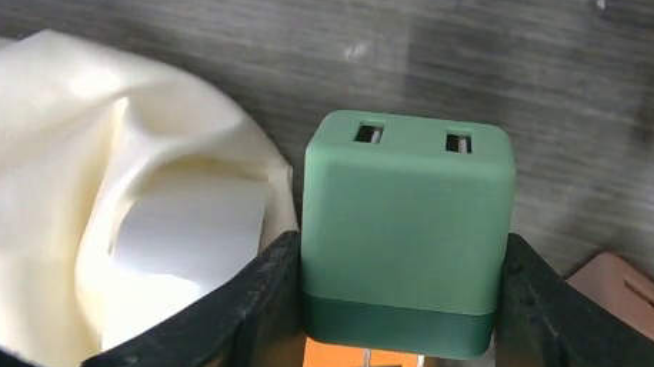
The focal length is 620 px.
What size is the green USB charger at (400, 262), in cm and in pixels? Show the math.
Physical span: about 4.7 cm
Edges: (391, 348), (416, 117)
Apparent span = sqrt((416 - 391)^2 + (348 - 117)^2) = 232 px
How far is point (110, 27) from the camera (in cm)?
17.2
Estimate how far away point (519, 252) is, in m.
0.124
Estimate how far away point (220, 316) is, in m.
0.091
